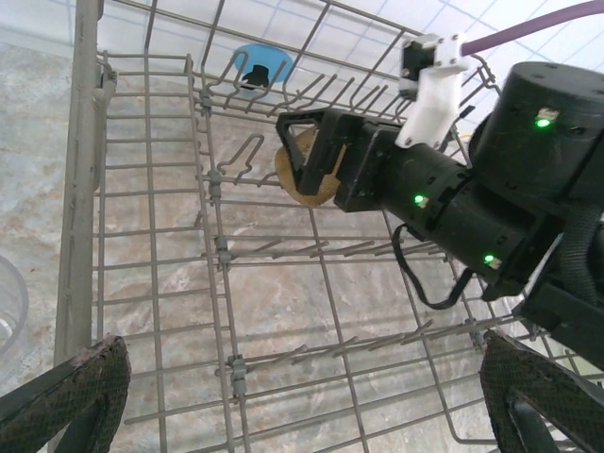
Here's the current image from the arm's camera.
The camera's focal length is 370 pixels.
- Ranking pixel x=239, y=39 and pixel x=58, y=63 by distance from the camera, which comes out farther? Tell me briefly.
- Pixel x=239, y=39 is further.
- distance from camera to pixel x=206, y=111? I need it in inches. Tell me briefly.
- 17.9 in from the camera.
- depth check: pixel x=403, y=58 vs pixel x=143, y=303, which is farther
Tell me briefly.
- That would be pixel x=143, y=303.
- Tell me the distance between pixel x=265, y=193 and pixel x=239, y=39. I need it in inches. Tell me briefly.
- Roughly 8.2 in in a straight line.
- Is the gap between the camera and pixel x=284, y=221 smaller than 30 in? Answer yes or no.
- yes
